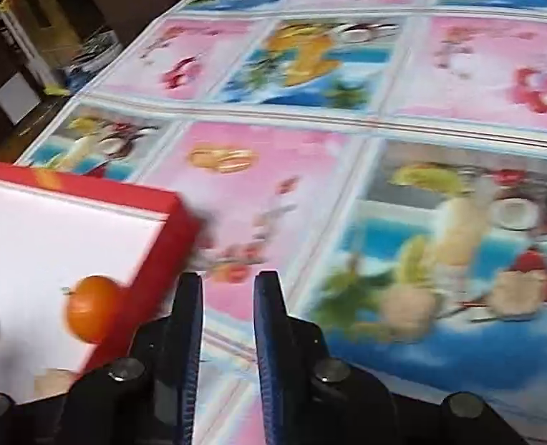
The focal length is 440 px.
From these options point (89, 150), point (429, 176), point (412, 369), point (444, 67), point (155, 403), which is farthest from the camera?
point (89, 150)

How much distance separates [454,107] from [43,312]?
271mm

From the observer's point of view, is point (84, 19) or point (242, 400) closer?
point (242, 400)

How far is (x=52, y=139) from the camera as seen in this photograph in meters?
0.353

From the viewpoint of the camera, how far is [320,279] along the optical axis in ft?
0.666

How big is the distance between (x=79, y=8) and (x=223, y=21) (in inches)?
72.97

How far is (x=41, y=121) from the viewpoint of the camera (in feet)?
3.508

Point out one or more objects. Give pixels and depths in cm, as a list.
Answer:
- tablecloth (501, 162): 20.7 cm
- counter (501, 76): 24.6 cm

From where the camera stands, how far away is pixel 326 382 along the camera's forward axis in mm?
80

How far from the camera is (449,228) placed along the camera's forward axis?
196mm

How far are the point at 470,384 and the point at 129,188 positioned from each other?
199 mm

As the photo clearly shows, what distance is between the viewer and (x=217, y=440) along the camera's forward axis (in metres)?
0.166

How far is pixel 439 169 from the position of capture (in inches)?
8.59

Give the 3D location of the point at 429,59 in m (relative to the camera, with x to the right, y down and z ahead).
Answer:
(0.111, -0.109, 0.278)

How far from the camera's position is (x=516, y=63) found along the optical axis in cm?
24.8

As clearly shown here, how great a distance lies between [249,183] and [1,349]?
0.591 ft

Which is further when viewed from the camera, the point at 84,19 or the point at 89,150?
the point at 84,19

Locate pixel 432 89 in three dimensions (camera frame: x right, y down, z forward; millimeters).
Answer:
(102, -81, 258)
